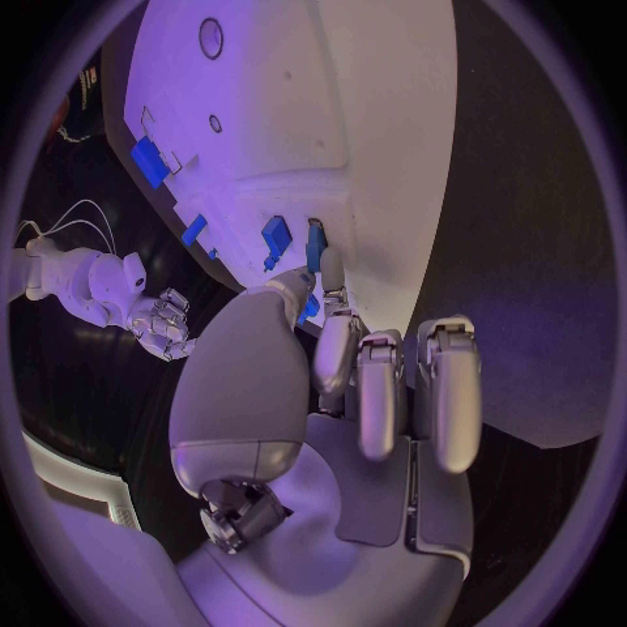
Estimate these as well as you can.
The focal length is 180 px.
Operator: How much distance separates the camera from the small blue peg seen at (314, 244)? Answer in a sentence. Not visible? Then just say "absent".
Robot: The camera is 11.6cm from the small blue peg seen at (314, 244).
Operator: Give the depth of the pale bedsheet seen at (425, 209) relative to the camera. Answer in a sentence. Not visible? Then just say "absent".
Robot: absent
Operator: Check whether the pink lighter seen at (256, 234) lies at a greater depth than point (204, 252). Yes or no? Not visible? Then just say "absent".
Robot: absent
